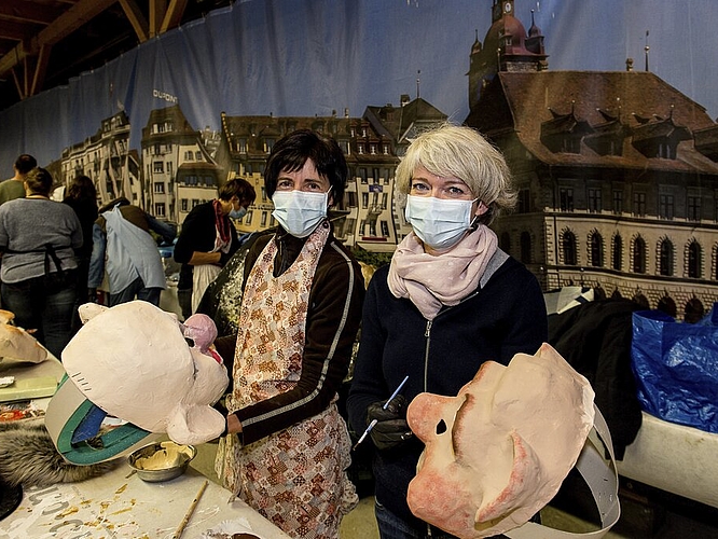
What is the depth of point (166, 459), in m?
1.554
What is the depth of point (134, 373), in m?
1.158
